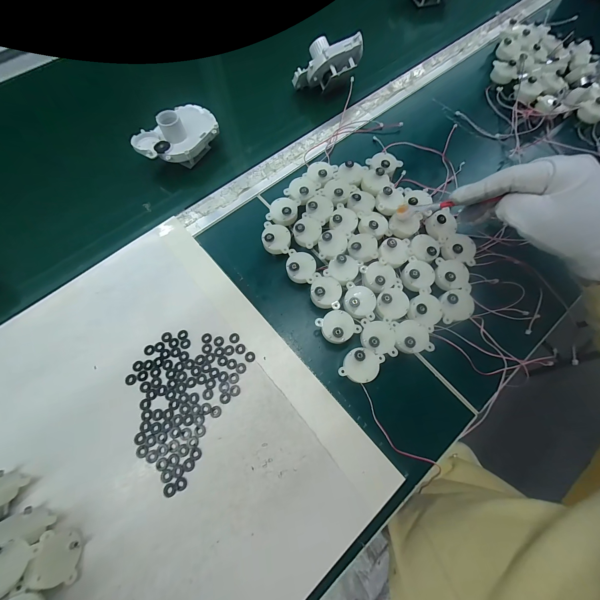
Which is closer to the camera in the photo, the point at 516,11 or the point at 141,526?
the point at 141,526

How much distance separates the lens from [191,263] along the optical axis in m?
0.312

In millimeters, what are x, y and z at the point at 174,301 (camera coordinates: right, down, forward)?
(-141, 2, 298)

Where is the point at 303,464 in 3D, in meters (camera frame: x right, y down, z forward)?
(0.003, 0.150, 0.243)

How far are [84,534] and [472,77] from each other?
761 mm

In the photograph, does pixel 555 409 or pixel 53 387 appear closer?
pixel 53 387

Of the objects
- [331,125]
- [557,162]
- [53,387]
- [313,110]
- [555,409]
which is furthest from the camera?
[555,409]

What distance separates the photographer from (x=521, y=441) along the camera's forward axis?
97.8cm

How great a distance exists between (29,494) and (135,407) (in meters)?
0.105

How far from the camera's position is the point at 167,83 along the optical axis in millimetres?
611

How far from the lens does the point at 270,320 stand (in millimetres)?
292

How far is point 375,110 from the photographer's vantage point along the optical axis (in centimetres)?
40.0

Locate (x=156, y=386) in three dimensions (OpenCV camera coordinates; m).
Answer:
(-0.143, 0.086, 0.267)

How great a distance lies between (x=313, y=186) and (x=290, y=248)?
0.091m

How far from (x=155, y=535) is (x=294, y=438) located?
0.455 ft

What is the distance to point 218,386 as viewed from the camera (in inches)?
10.49

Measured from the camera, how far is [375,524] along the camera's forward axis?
230 millimetres

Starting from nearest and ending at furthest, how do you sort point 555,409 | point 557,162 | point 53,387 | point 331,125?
point 557,162
point 53,387
point 331,125
point 555,409

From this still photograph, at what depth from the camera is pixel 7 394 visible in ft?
0.853

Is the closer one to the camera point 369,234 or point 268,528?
point 268,528

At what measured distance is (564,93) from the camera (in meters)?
0.374

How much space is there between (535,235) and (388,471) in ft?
0.794

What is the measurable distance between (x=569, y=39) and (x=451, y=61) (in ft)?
0.541
